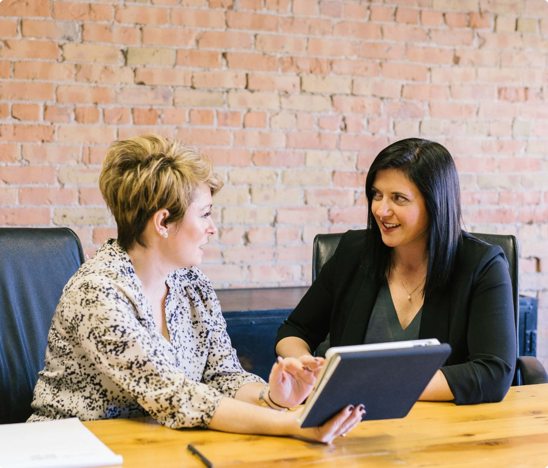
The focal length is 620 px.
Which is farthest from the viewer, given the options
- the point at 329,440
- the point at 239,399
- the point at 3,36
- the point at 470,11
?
the point at 470,11

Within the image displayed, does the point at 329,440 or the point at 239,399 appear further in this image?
the point at 239,399

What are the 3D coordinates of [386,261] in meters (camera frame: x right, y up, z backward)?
(0.33, -0.08, -1.82)

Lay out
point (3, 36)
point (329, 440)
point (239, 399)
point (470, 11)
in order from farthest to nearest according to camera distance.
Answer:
point (470, 11)
point (3, 36)
point (239, 399)
point (329, 440)

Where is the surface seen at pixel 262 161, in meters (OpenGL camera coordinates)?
(-0.05, 0.31, -2.62)

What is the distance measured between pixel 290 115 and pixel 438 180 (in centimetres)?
110

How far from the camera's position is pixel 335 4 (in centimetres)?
265

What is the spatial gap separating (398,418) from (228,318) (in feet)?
3.42

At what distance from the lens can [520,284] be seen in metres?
2.89

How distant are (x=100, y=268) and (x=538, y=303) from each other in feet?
7.53

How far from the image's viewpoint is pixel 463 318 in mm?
1608

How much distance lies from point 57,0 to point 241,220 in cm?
111

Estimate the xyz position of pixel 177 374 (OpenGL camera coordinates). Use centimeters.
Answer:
(-19, -27, -120)

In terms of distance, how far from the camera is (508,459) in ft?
3.58

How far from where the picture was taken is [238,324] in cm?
223

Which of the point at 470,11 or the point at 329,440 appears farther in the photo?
the point at 470,11

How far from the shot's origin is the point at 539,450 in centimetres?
113

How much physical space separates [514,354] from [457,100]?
1613 mm

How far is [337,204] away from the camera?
2727 millimetres

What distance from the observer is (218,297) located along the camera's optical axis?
8.10 feet

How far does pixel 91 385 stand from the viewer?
129 cm

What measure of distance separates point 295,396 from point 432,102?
1899 mm
